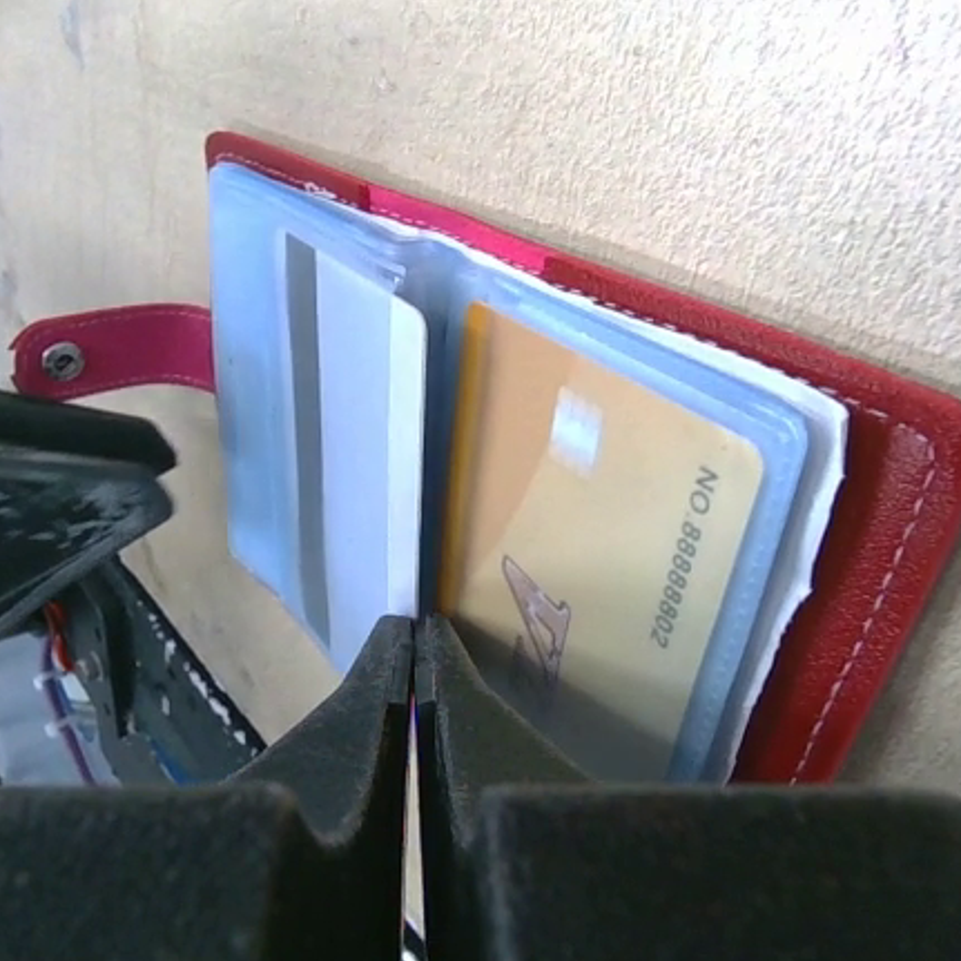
Does the card holder at [913, 440] have to shift right or left so it's in the horizontal middle of the photo? -> Left.
To end up at the card holder at [913, 440], should the gold card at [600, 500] be nudged left or right? -> Right.
